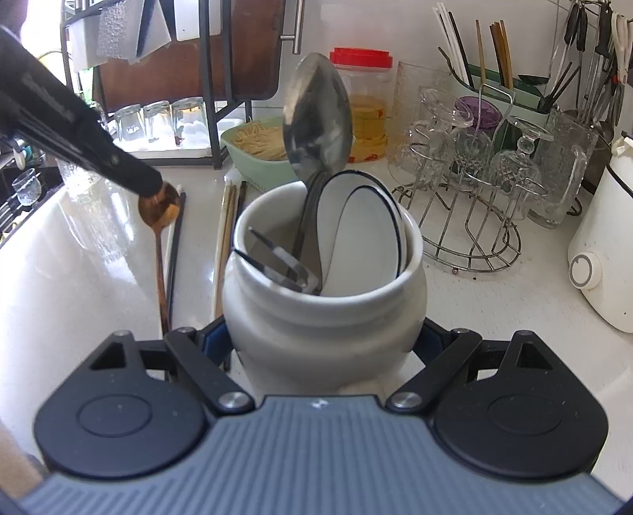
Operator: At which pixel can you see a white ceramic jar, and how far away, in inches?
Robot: (316,317), 3.0 inches
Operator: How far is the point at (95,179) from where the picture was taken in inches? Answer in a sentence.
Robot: I'd estimate 14.7 inches.
